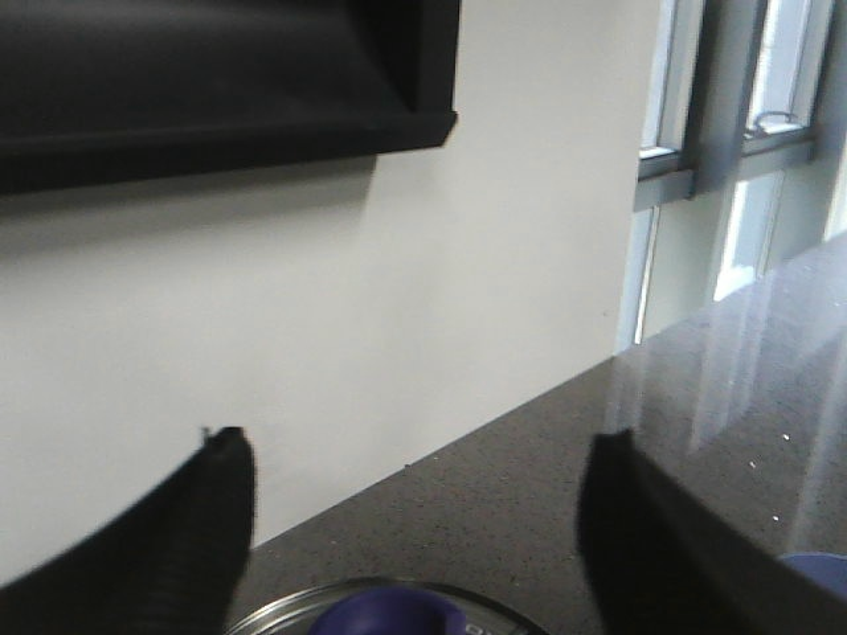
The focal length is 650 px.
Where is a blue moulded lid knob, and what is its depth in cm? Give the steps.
Location: (387, 609)
Edge pixels: (326, 611), (462, 611)
Apparent size = 462 - 326 = 136 px
Real size: about 4.5 cm
Depth = focal length * real size / apparent size = 650 * 4.5 / 136 = 21.5 cm
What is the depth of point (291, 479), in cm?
49.8
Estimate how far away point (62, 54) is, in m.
0.278
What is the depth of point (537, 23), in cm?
53.5
